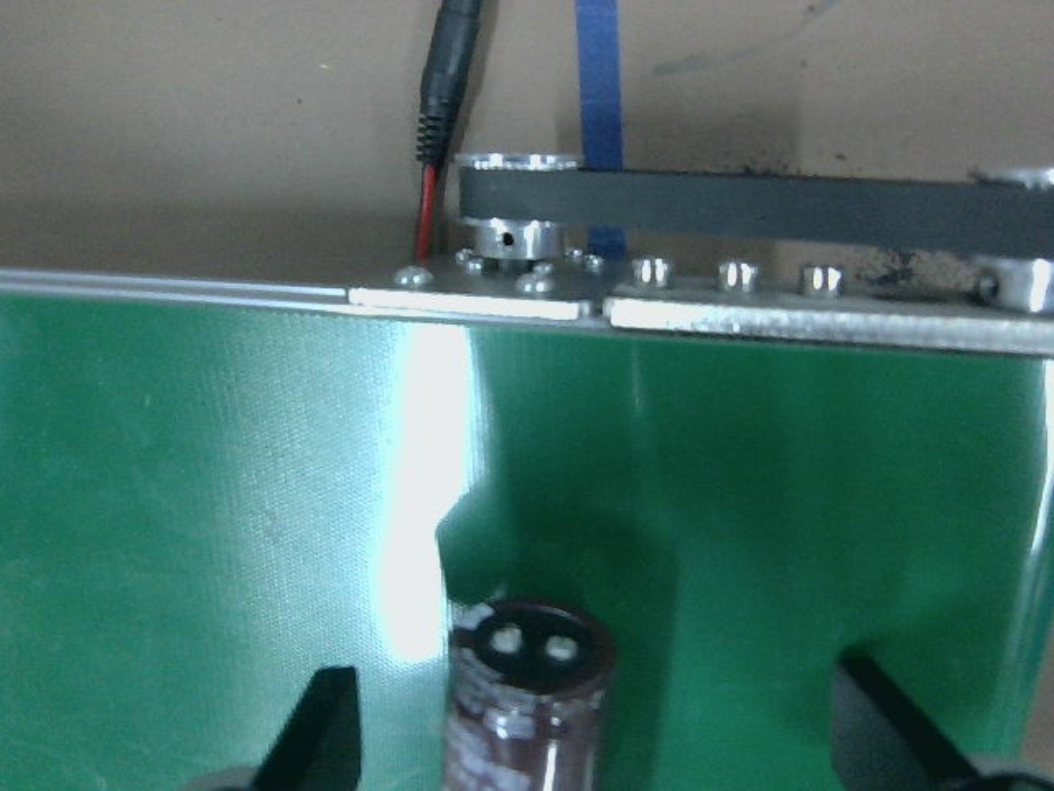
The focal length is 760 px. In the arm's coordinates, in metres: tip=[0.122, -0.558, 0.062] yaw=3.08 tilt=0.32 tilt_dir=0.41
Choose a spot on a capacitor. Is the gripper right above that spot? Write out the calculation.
Capacitor: pixel (532, 663)
Spot straight below the gripper: (588, 677)
Offset right in the picture ≈ -0.005 m
Offset up in the picture ≈ 0.017 m
Picture right, in the arm's axes = (cos(yaw), sin(yaw)) = (cos(3.08), sin(3.08)) = (-0.998, 0.062)
Picture up, in the arm's axes = (-sin(yaw), cos(yaw)) = (-0.062, -0.998)
Move = offset right * picture right + offset up * picture up = -0.005 * (-0.998, 0.062) + 0.017 * (-0.062, -0.998) = (0.004, -0.017) m
New position = tip + move = (0.122, -0.558) + (0.004, -0.017) = (0.126, -0.575) m
Length of the move = sqrt(0.004^2 + (-0.017)^2) = 0.017 m
Lined up (within 0.02 m)? 0.017 < 0.02, so yes
